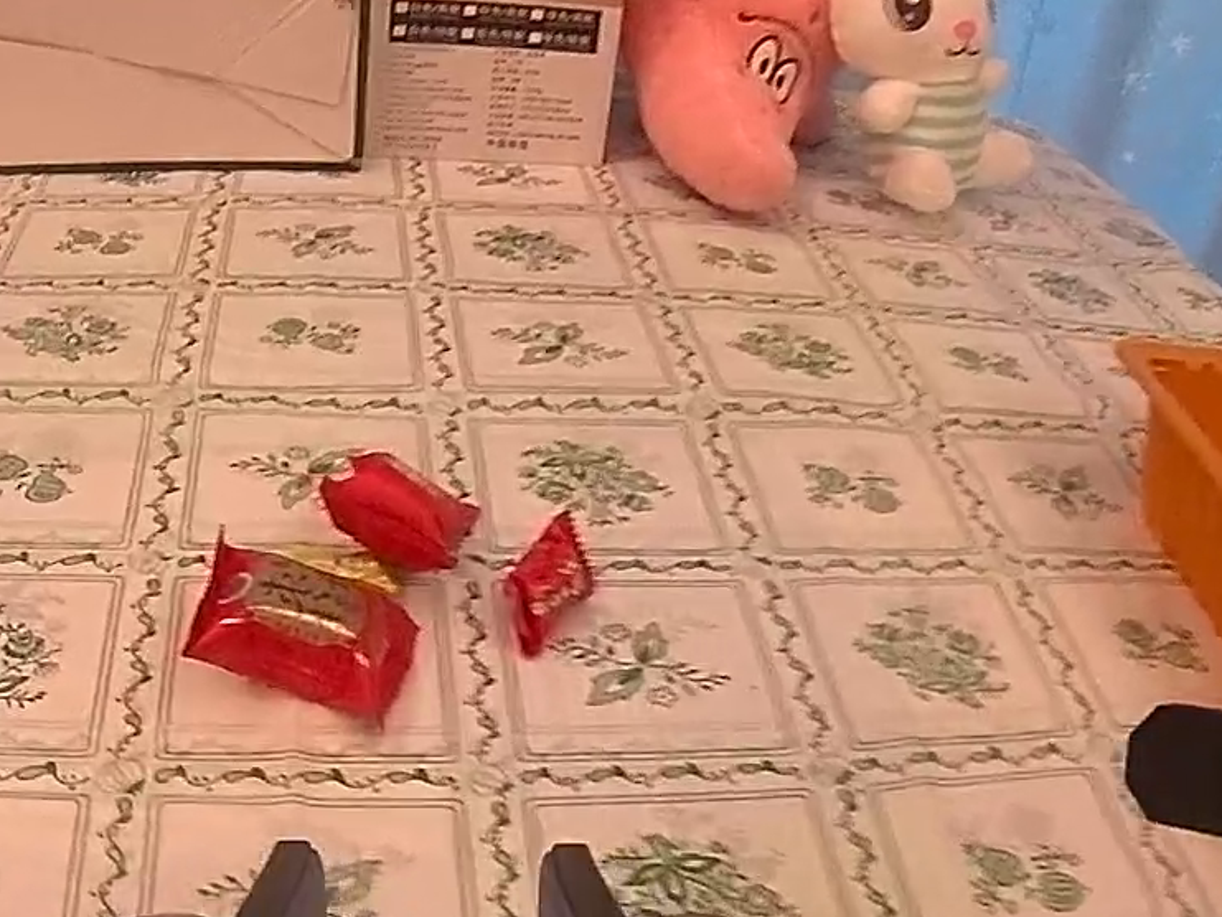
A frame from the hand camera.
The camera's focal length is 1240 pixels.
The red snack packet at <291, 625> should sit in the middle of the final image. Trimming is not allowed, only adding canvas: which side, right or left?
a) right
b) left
b) left
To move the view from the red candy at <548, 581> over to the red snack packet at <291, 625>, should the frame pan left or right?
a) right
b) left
b) left
